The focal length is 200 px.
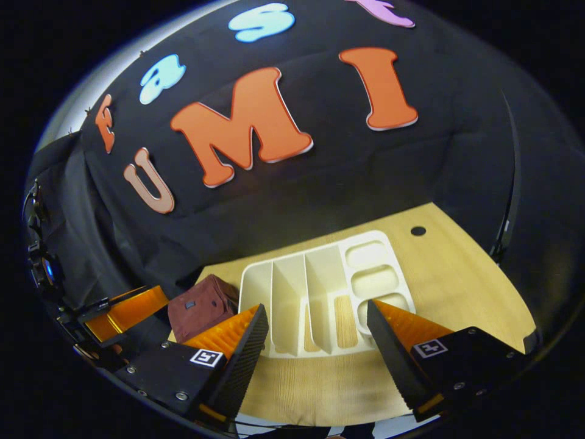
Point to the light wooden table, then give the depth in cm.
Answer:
[465,286], 29.2 cm

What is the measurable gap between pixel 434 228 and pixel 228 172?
66.3 cm

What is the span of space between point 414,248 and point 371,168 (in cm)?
29.2

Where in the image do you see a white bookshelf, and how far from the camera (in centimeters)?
[312,286], 44.2 centimeters

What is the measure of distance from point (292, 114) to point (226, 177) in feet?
0.93

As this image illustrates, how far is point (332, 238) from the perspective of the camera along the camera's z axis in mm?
706

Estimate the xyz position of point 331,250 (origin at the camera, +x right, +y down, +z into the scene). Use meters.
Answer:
(0.084, 0.078, 0.416)

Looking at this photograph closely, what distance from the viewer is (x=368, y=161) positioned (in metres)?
0.49

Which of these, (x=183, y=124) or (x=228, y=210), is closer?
(x=183, y=124)

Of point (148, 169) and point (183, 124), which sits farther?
point (148, 169)

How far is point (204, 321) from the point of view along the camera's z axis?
0.45m

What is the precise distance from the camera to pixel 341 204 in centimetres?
61.4

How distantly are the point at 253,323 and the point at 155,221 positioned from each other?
0.84 m

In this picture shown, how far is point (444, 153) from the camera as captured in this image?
43.1 cm

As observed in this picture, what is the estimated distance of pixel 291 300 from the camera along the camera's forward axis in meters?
0.49

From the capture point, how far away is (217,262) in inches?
33.95

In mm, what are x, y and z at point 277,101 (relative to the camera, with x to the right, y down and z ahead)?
(-43, -329, 399)

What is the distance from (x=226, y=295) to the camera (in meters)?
0.52

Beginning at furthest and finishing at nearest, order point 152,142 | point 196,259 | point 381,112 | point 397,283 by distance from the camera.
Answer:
1. point 196,259
2. point 152,142
3. point 381,112
4. point 397,283
